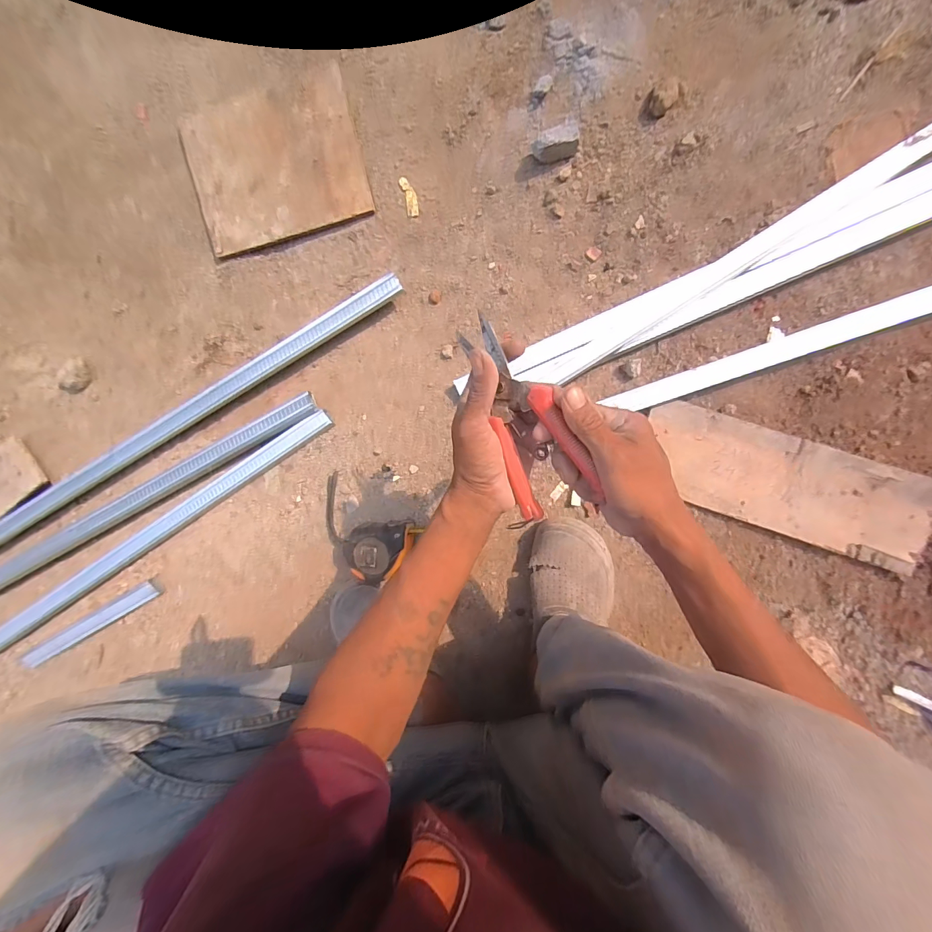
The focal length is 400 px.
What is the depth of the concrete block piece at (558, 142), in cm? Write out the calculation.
Edges: (530, 154), (579, 134)
Actual size ≈ 6.9 cm
Apparent size = sqrt((579 - 530)^2 + (154 - 134)^2) = 53 px
Distance from the camera = focal length * actual size / apparent size = 400 * 6.9 / 53 = 52.1 cm
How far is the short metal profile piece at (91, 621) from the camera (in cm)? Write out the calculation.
Edges: (22, 665), (156, 586)
Actual size ≈ 24.1 cm
Apparent size = sqrt((156 - 22)^2 + (665 - 586)^2) = 156 px
Distance from the camera = focal length * actual size / apparent size = 400 * 24.1 / 156 = 61.8 cm
